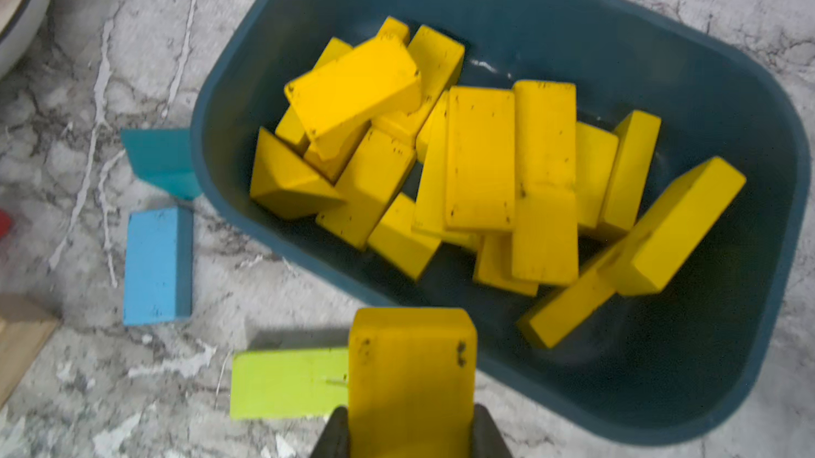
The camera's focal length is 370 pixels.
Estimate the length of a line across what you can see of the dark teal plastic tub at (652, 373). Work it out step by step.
True size ~ 24.7 cm
Edge pixels: (251, 8), (779, 306)
Size in pixels = sqrt((779 - 251)**2 + (306 - 8)**2) = 606 px
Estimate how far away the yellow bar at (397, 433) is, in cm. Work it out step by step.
True size ~ 2.6 cm
Edge pixels: (350, 433), (470, 434)
Size in pixels = sqrt((470 - 350)**2 + (434 - 433)**2) = 120 px
Depth = focal length * true size / size in pixels = 370 * 2.6 / 120 = 8.0 cm
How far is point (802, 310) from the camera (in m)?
0.202
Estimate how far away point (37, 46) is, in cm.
24.6
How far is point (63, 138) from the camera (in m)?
0.232
